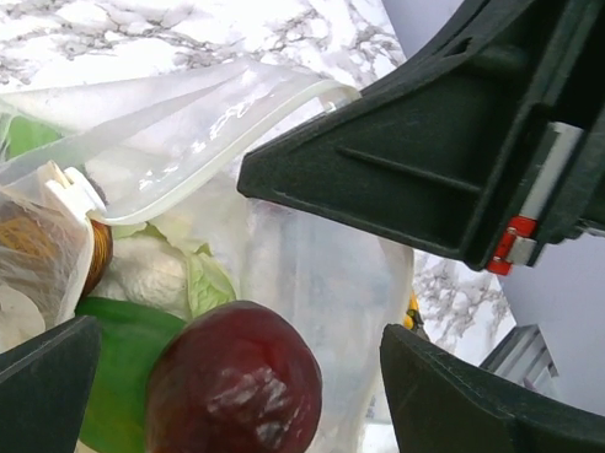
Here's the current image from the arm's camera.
the green pepper seen at (x=135, y=330) horizontal offset from tool tip (inches) = left by 2.2
the dark red fruit seen at (x=234, y=399) separation from fingertips (inches) = 1.2
fingers to the green pepper seen at (x=135, y=330) forward along the approach axis (inches) = 2.2
